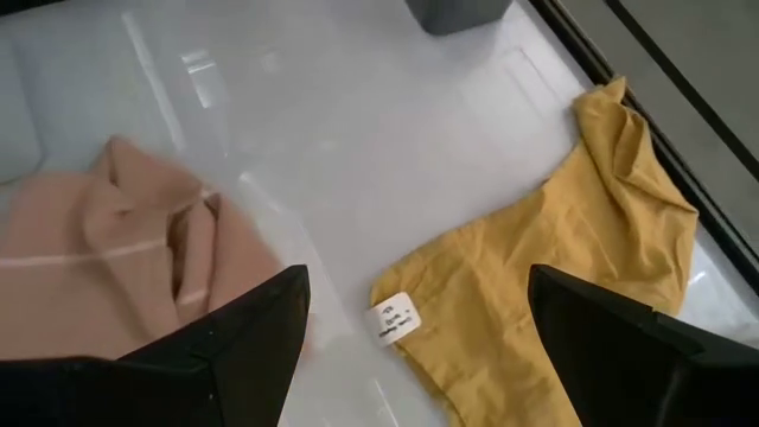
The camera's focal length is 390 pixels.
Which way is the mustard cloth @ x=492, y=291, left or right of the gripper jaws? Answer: right
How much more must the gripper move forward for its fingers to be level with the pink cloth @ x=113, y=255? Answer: 18.2 cm
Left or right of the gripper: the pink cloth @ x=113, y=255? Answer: left
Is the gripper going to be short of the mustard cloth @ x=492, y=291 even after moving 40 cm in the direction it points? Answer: no
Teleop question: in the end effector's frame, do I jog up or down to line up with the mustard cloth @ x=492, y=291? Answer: down
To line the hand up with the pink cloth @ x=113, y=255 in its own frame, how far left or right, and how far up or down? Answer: left 23.4 cm, down 8.5 cm
